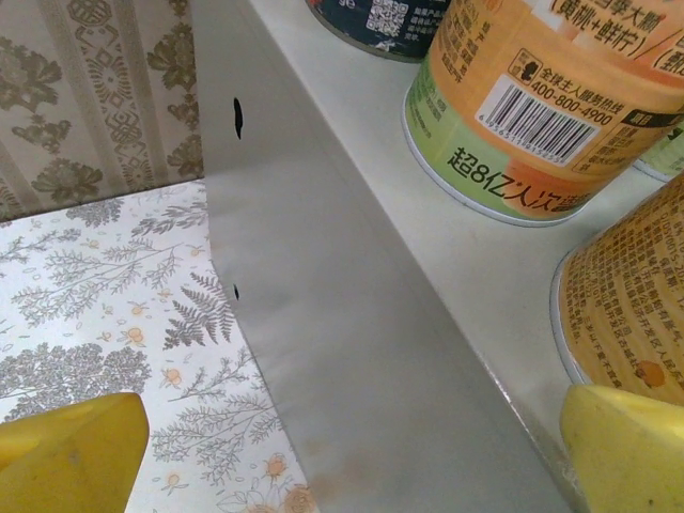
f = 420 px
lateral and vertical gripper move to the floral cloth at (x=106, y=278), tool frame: 25.9 centimetres left, 14.2 centimetres down
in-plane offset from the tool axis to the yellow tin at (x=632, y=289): 6.4 centimetres right, 2.4 centimetres up
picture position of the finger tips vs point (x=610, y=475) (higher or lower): higher
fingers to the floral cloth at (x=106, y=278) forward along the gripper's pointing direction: 31.8 centimetres
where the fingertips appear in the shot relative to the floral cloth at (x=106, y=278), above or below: below
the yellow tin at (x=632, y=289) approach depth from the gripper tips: 1.2 centimetres
